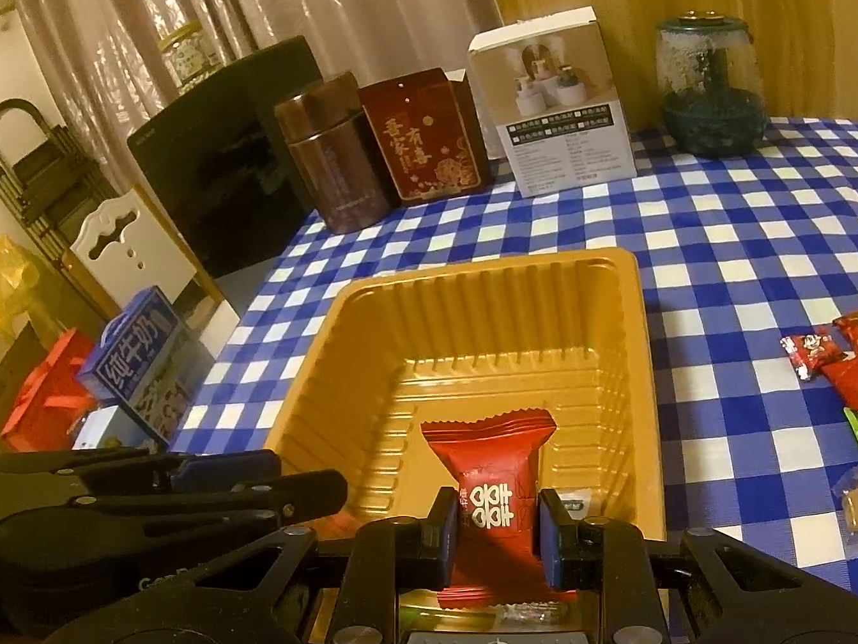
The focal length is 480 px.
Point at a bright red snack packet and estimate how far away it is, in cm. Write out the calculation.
Position in the image: (492, 455)
Opposite edges: (487, 418), (506, 602)
Apparent span = √((506 - 487)² + (602 - 418)²) = 185 px
True span ≈ 5.6 cm
Distance from the camera = focal length · true span / apparent span = 480 · 5.6 / 185 = 14.5 cm
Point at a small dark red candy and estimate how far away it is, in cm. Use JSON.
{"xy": [812, 351], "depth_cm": 25.4}
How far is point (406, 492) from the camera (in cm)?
29.5
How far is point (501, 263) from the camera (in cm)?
32.1
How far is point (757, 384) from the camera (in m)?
0.27
